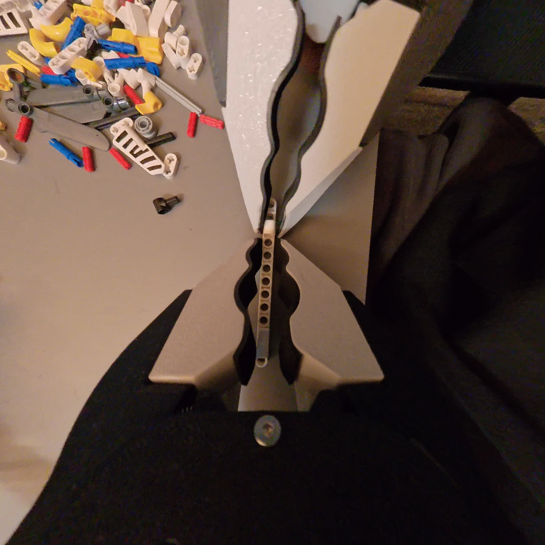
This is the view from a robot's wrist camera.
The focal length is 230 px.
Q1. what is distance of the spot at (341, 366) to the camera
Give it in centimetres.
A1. 6.8 centimetres

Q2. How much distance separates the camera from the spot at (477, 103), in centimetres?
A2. 25.0 centimetres

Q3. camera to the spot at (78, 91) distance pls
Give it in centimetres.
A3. 14.8 centimetres

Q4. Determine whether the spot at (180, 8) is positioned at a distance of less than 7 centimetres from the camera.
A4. no

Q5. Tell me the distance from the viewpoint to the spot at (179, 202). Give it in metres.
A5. 0.151 metres

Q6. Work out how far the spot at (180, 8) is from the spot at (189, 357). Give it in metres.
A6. 0.225 metres

